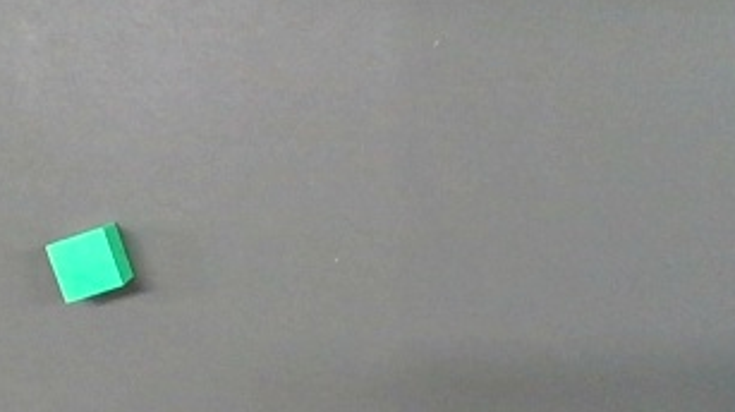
(1) Hey, how wide's the green cube @ column 92, row 262 in centimeters? Answer in JSON.
Solution: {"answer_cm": 4.1}
(2) What's the camera's distance to the green cube @ column 92, row 262 in centimeters? Answer in JSON.
Solution: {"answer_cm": 52.5}
